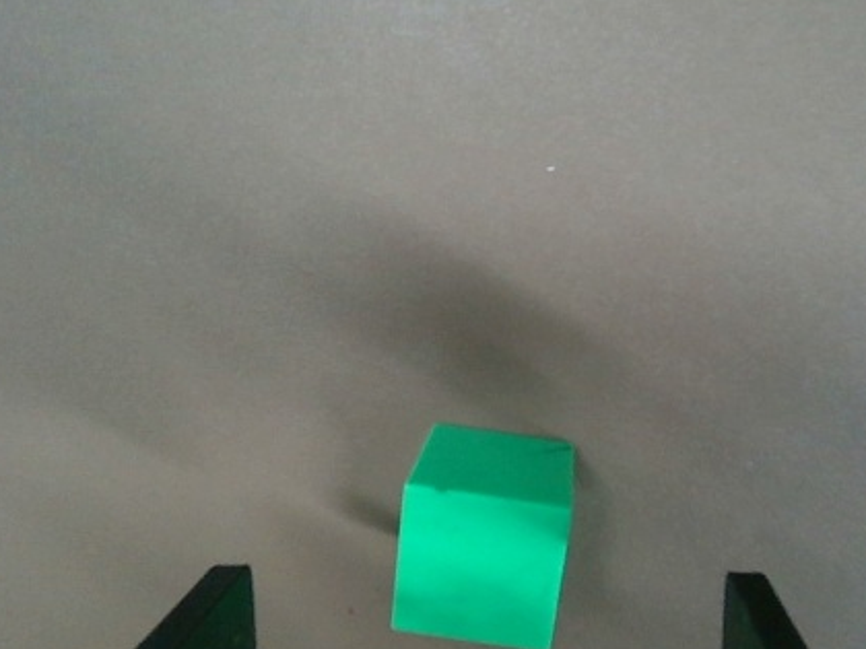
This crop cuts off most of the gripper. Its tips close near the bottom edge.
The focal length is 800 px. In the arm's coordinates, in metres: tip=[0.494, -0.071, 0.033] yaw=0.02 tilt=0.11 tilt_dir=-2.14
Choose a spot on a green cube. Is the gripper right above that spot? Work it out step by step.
Green cube: at (483, 538)
Going straight down, the gripper lands at: (490, 621)
Offset right in the image ≈ 0.000 m
Offset up in the image ≈ 0.023 m
Image right, in the arm's axes = (cos(yaw), sin(yaw)) = (cos(0.02), sin(0.02)) = (1.000, 0.020)
Image up, in the arm's axes = (-sin(yaw), cos(yaw)) = (-0.020, 1.000)
Move = offset right × image right + offset up × image up = 0.000 × (1.000, 0.020) + 0.023 × (-0.020, 1.000) = (0.000, 0.023) m
Goal = tip + move = (0.494, -0.071) + (0.000, 0.023) = (0.494, -0.048) m
Length of the move = √(0.000² + 0.023²) = 0.023 m
Lined up (within 0.02 m)? 0.023 ≥ 0.02, so no
